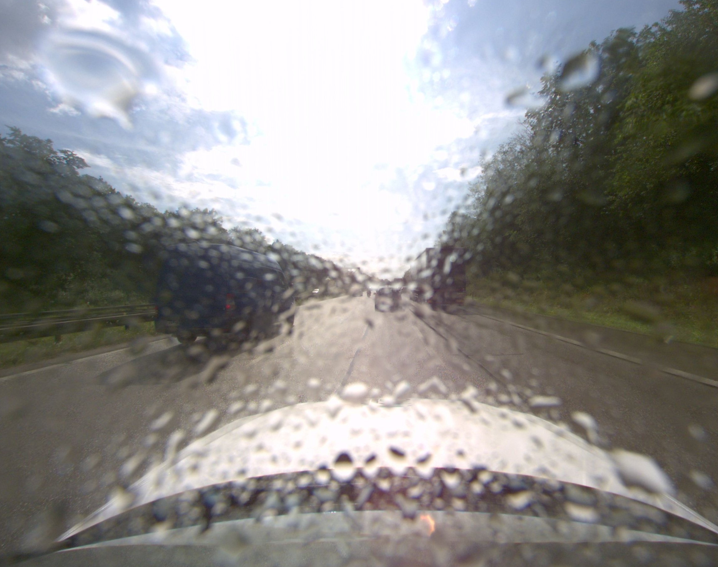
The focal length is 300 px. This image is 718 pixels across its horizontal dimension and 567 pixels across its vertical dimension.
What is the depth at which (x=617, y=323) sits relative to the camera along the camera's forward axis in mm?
10433

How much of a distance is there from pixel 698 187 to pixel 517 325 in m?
14.6

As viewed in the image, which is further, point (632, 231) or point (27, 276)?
point (27, 276)

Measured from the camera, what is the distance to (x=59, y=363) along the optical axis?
7.04 meters

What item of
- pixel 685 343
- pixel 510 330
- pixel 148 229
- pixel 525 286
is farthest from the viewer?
pixel 148 229

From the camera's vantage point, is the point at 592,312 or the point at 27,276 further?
the point at 27,276

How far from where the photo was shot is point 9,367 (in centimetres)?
651

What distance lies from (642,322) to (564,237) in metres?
13.7

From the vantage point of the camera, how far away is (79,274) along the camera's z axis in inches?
1369

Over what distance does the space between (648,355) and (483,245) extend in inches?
1591

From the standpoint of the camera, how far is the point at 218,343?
722 cm

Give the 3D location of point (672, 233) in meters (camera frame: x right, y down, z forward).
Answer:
(17.11, -2.66, 15.16)

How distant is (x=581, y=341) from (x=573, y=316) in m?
7.18

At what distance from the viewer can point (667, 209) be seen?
52.0ft

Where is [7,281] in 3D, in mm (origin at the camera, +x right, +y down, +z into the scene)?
(-33288, -172, 31650)

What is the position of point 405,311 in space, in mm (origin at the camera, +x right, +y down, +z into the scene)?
(2757, 1641, 17564)

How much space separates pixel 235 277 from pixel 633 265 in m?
20.2

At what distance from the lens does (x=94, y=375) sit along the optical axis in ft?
18.7

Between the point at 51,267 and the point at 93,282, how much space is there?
26.0 ft

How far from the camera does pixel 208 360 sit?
6.74 metres

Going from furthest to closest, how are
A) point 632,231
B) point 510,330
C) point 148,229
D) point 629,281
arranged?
1. point 148,229
2. point 632,231
3. point 629,281
4. point 510,330

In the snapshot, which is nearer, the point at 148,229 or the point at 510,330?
the point at 510,330

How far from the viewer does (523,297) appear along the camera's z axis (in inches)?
937
